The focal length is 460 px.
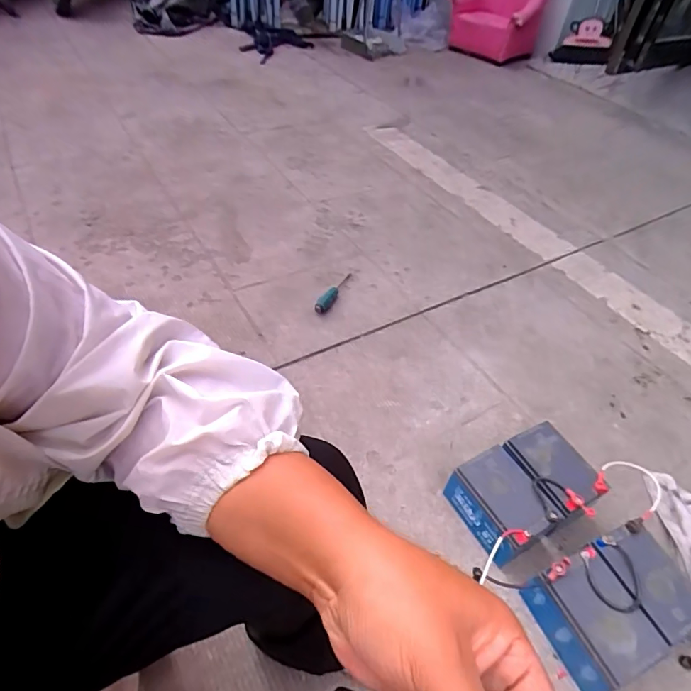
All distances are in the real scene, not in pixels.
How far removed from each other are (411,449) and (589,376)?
0.473m

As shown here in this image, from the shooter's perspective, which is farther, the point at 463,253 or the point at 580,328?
the point at 463,253

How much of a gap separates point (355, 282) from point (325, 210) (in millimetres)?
353

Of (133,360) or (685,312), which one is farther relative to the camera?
(685,312)

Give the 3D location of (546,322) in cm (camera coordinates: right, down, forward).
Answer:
(50.4, -5.8, 116.1)

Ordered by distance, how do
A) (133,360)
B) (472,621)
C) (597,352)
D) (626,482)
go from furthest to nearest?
(597,352) > (626,482) > (133,360) > (472,621)

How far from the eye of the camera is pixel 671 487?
2.808 feet

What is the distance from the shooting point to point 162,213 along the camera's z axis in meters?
1.337

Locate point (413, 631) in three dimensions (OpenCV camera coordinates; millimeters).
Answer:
(29, 122, 198)

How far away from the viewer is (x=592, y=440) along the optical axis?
951 millimetres

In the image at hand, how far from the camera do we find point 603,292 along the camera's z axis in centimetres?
125.8

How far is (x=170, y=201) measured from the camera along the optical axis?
133.4 cm

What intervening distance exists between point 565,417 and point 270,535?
2.901 feet

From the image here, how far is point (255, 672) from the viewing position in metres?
0.631

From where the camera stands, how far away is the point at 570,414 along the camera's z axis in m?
0.981

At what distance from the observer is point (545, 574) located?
65.6 cm

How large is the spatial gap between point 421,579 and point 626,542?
2.135ft

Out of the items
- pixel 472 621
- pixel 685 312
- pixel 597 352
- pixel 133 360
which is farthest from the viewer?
pixel 685 312

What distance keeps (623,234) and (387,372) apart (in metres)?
1.037

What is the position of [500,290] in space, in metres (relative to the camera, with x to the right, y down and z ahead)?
(0.417, -0.148, 1.245)

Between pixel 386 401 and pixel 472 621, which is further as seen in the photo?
pixel 386 401

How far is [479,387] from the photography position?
39.45 inches

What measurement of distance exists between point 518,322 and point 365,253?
1.452ft
